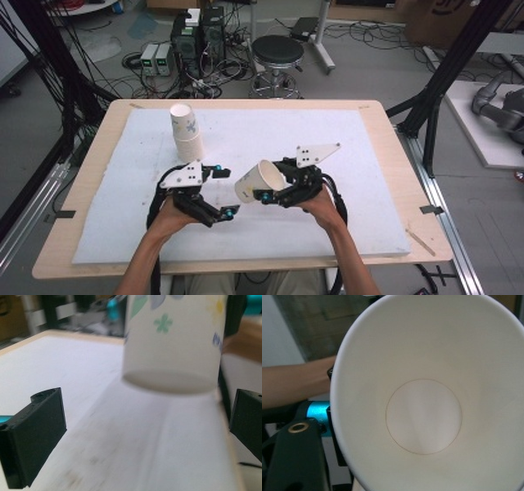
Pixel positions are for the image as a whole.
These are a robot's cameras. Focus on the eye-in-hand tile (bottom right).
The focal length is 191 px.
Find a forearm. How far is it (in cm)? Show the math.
Position in the image: (277, 387)
Opposite edges: (280, 366), (285, 404)
Span in the image = √((285 − 280)² + (404 − 366)²) = 38 px
Real span ≈ 7.7 cm
Depth = focal length × real span ÷ span in the image = 191 × 7.7 ÷ 38 = 38.7 cm
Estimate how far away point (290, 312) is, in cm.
205.1
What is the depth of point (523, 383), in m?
0.079
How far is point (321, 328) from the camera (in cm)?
225.3
